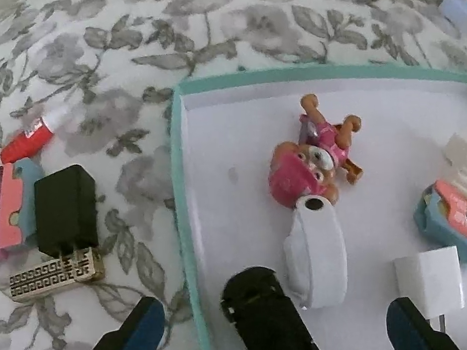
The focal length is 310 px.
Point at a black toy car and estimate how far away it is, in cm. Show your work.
Position in the image: (265, 316)
Edge pixels: (245, 346), (299, 314)
Apparent size = √((299 − 245)² + (346 − 314)²) = 63 px
Real size ≈ 3.4 cm
Distance from the camera = focal length × real size / apparent size = 310 × 3.4 / 63 = 16.7 cm
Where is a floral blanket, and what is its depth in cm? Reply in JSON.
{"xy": [104, 43], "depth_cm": 23.3}
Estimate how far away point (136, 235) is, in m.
0.19
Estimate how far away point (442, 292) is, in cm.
16.8
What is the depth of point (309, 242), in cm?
14.9
